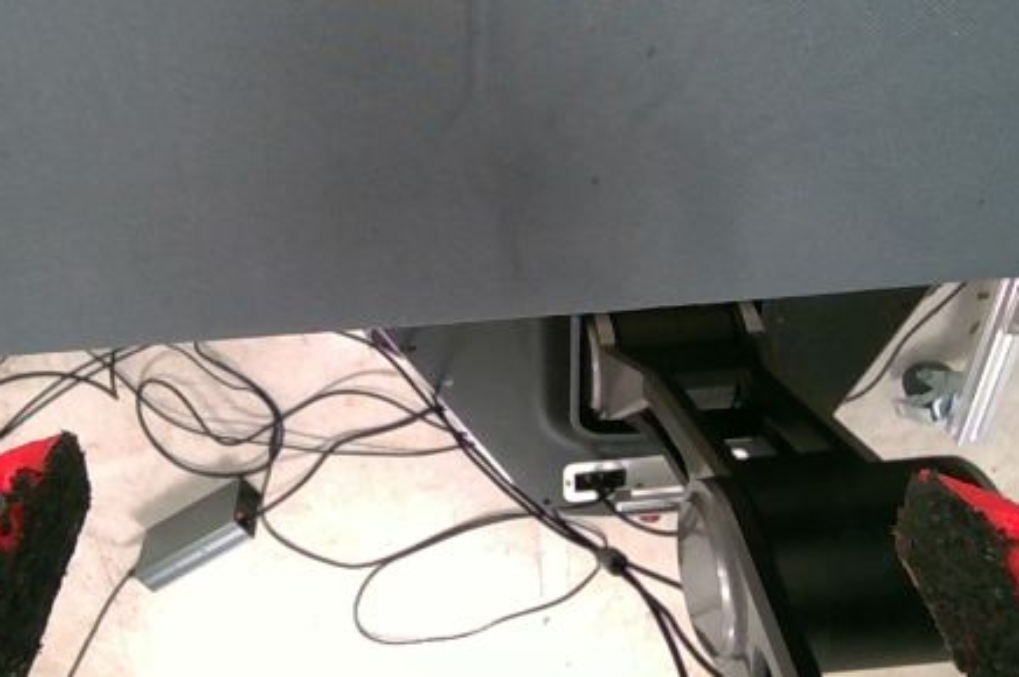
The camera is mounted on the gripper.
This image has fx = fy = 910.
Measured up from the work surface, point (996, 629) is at 17 centimetres.
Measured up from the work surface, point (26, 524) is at 16 centimetres.
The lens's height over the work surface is 23 centimetres.
